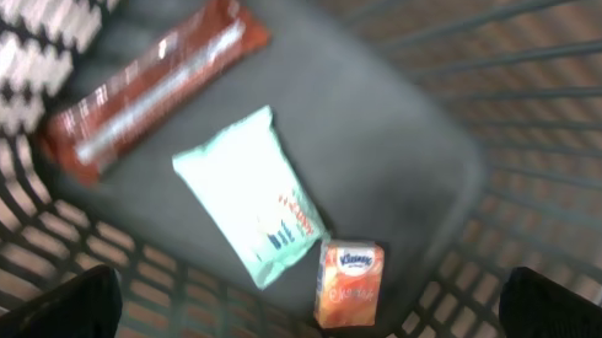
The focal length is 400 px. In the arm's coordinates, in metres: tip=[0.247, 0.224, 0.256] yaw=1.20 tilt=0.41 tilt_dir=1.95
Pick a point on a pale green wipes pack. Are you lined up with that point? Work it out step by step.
Pale green wipes pack: at (236, 172)
Where the gripper would land: (217, 140)
Offset right in the picture ≈ 0.013 m
Offset up in the picture ≈ -0.026 m
Picture right, in the arm's axes = (cos(yaw), sin(yaw)) = (cos(1.20), sin(1.20)) = (0.362, 0.932)
Picture up, in the arm's axes = (-sin(yaw), cos(yaw)) = (-0.932, 0.362)
Move = offset right * picture right + offset up * picture up = 0.013 * (0.362, 0.932) + (-0.026) * (-0.932, 0.362) = (0.029, 0.003) m
Goal = tip + move = (0.247, 0.224) + (0.029, 0.003) = (0.276, 0.227) m
Length of the move = sqrt(0.029^2 + 0.003^2) = 0.029 m
Lined up (within 0.02 m)? 0.029 >= 0.02, so no
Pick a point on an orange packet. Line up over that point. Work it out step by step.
Orange packet: at (350, 259)
Where the gripper would land: (217, 140)
Offset right in the picture ≈ 0.109 m
Offset up in the picture ≈ -0.107 m
Picture right, in the arm's axes = (cos(yaw), sin(yaw)) = (cos(1.20), sin(1.20)) = (0.362, 0.932)
Picture up, in the arm's axes = (-sin(yaw), cos(yaw)) = (-0.932, 0.362)
Move = offset right * picture right + offset up * picture up = 0.109 * (0.362, 0.932) + (-0.107) * (-0.932, 0.362) = (0.139, 0.063) m
Goal = tip + move = (0.247, 0.224) + (0.139, 0.063) = (0.386, 0.287) m
Length of the move = sqrt(0.139^2 + 0.063^2) = 0.153 m
Already lined up (within 0.02 m)? 0.153 >= 0.02, so no
